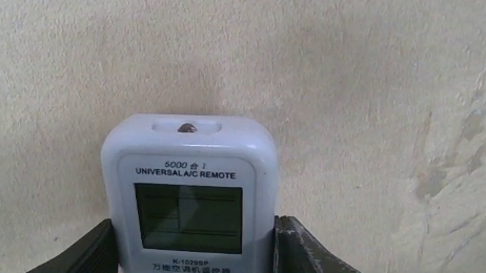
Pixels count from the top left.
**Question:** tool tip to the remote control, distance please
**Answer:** The gap is 3.6cm.

